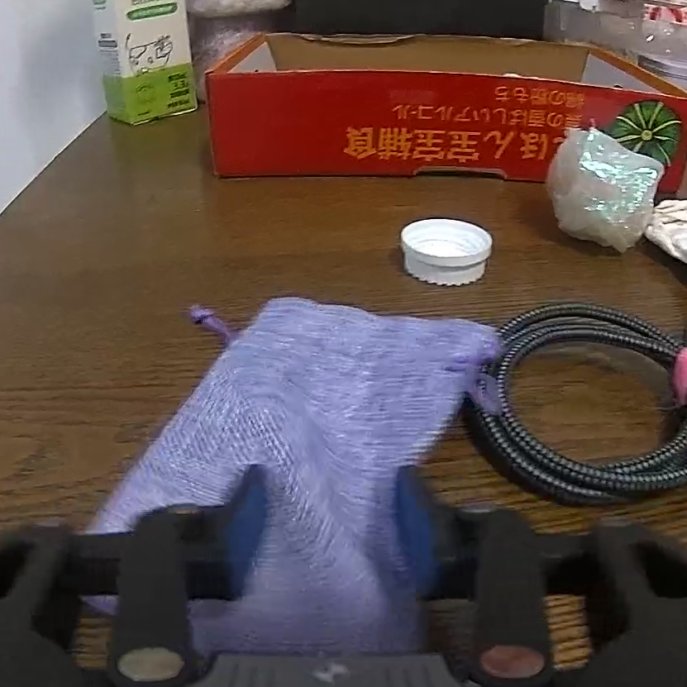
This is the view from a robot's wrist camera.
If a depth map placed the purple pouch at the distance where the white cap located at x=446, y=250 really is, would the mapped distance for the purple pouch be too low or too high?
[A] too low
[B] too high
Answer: [B]
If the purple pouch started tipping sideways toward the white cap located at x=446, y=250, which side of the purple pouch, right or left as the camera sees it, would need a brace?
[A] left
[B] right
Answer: [B]
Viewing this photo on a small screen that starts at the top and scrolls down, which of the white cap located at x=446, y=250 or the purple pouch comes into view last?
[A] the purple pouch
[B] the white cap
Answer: [A]
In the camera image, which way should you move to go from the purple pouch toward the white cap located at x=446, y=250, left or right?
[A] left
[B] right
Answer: [B]
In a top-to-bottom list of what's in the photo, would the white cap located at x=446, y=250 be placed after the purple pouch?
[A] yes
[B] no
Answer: [B]
